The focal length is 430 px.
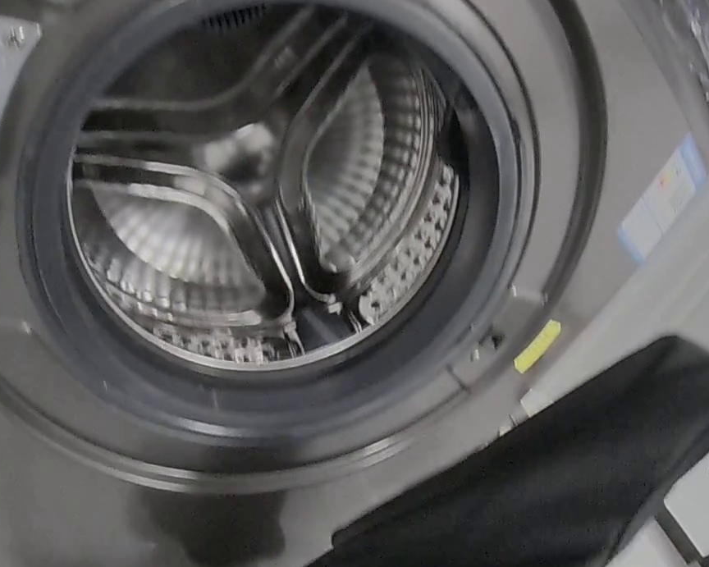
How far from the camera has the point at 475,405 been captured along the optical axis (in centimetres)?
39.3

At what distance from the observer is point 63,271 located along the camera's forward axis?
222 millimetres

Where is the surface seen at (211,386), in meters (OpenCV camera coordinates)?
(-0.123, 0.084, 0.347)

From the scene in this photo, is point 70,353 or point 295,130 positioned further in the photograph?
point 295,130

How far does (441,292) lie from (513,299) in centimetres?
6.0

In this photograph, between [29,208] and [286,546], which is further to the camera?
[286,546]

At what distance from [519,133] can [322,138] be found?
0.323 m

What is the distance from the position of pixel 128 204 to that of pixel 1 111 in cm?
32.8

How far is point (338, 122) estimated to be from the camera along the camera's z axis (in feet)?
1.799

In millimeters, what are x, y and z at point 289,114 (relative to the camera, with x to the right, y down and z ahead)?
(-70, -196, 493)

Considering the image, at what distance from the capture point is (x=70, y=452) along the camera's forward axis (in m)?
0.261

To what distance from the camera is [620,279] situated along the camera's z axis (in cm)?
37.4

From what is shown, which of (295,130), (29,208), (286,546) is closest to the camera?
(29,208)

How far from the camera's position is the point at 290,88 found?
0.483 meters

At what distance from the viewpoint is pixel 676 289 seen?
53.96 inches

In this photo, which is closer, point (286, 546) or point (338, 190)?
point (286, 546)

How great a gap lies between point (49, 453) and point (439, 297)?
1.104ft

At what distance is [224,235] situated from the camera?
0.545 m

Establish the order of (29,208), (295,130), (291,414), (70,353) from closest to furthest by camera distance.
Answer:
1. (29,208)
2. (70,353)
3. (291,414)
4. (295,130)

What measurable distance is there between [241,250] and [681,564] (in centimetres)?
243.1

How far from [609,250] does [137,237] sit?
50.4cm

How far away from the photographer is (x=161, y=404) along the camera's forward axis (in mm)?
282

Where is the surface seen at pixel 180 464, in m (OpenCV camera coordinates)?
(-0.146, 0.146, 0.315)
